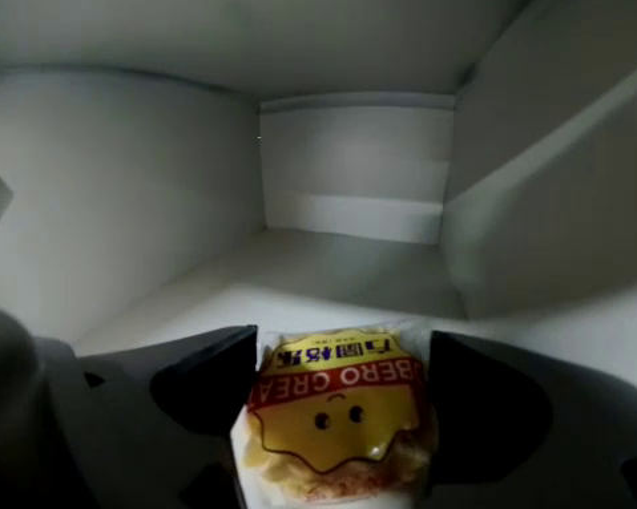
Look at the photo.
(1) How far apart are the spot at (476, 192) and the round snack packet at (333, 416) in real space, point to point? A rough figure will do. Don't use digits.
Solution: seven inches
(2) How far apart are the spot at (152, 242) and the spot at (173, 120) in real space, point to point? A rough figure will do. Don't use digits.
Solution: five inches
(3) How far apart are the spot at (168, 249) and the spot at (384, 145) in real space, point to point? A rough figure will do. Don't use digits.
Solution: eleven inches
